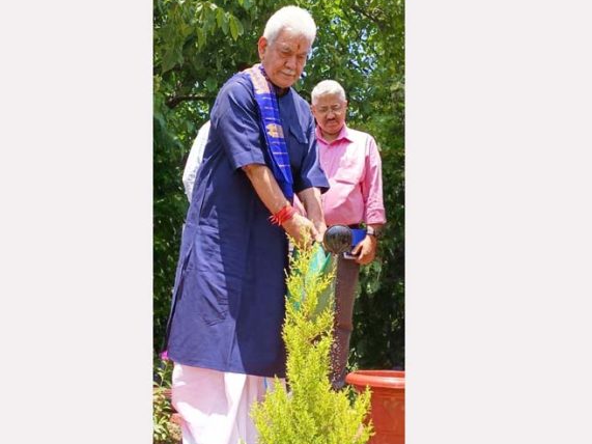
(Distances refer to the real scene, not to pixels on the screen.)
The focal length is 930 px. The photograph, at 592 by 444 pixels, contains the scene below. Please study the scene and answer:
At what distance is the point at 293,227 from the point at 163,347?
33.5 inches

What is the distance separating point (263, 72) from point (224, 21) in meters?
0.55

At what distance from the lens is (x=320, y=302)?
3419 millimetres

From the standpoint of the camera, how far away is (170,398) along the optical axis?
4.31 m

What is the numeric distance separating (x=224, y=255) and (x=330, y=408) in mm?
813

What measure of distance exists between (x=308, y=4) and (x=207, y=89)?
619 mm

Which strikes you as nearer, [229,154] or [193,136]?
[229,154]

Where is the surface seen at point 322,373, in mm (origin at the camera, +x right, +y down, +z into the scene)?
(95, 535, 3288)

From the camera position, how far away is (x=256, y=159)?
367 cm

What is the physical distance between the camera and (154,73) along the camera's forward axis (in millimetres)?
4331

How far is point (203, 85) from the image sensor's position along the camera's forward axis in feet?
14.5

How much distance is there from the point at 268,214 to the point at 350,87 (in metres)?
1.01

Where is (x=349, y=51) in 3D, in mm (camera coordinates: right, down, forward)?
(259, -819, 4489)

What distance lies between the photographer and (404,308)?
14.1 ft

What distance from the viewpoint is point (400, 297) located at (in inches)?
174

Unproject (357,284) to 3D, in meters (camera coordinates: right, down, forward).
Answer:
(0.28, 0.29, 4.35)

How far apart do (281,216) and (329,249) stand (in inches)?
10.4

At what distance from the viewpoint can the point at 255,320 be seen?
147 inches

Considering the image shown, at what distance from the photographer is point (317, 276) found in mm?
3353

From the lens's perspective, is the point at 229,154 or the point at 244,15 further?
the point at 244,15
